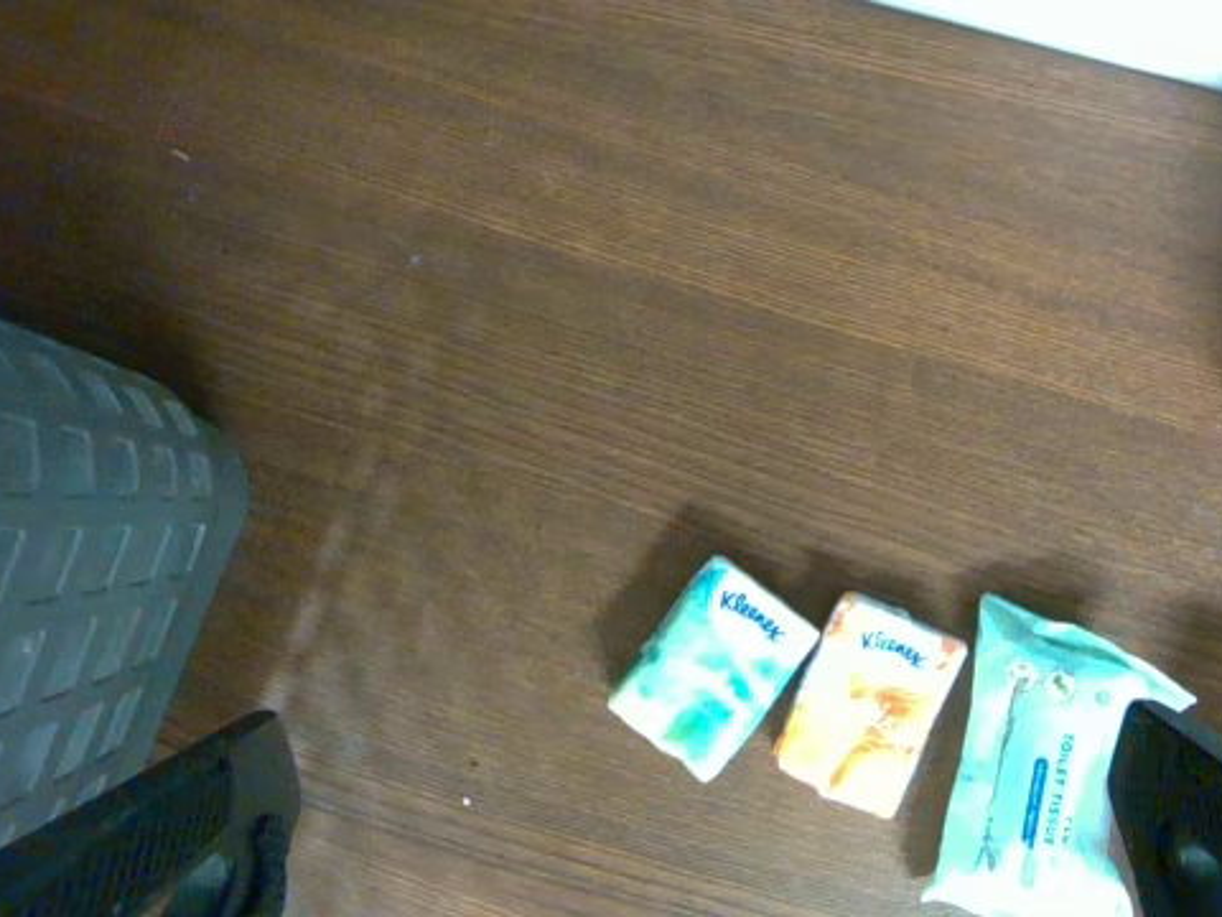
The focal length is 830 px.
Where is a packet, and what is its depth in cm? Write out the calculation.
Pixel: (887, 666)
Edge pixels: (825, 797), (906, 618)
Apparent size = sqrt((906 - 825)^2 + (797 - 618)^2) = 196 px
Real size: about 7.8 cm
Depth = focal length * real size / apparent size = 830 * 7.8 / 196 = 33.0 cm
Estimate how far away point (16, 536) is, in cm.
23.2
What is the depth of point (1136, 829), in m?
0.090
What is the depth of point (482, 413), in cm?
37.1
